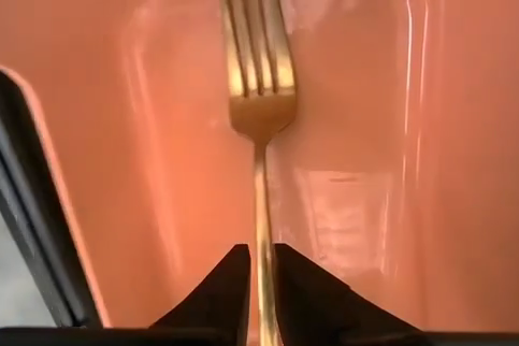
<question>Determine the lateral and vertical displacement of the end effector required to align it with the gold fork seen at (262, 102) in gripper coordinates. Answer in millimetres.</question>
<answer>It's 4 millimetres to the right and 44 millimetres up in the gripper's frame.</answer>
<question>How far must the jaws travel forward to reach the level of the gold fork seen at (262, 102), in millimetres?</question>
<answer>41 millimetres from the fingertips.</answer>
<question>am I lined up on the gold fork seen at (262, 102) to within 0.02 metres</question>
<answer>no</answer>
